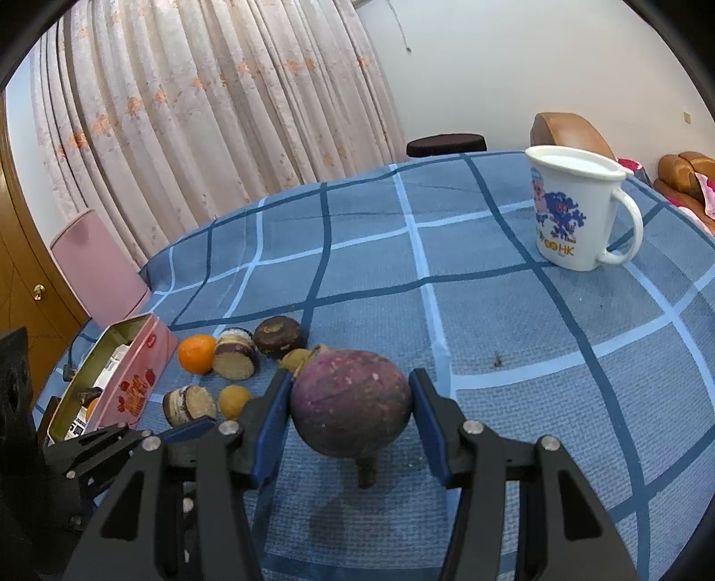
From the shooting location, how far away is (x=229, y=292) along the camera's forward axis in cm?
32.4

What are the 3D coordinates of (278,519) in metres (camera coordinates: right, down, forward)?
(-0.039, 0.117, 0.113)

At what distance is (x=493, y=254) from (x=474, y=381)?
141 millimetres

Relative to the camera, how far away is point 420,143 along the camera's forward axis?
68.45 inches

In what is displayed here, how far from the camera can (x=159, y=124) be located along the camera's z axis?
0.766 metres

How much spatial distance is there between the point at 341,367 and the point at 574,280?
212 millimetres

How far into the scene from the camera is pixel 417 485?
110 mm

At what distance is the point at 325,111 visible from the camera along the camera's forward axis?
1.474 meters

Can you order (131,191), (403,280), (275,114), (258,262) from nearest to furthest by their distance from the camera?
(403,280) < (258,262) < (131,191) < (275,114)

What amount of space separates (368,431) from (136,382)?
0.825 feet

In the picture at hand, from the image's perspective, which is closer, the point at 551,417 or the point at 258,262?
the point at 551,417

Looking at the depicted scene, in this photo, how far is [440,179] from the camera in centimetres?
31.1

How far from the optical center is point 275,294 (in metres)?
0.285

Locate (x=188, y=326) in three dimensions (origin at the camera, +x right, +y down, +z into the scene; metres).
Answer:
(-0.198, 0.026, 0.295)

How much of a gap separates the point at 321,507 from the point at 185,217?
119.9cm

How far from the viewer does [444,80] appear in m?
1.613

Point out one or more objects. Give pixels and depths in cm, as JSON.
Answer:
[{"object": "purple round fruit", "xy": [352, 403], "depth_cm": 9.0}]

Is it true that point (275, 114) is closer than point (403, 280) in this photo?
No
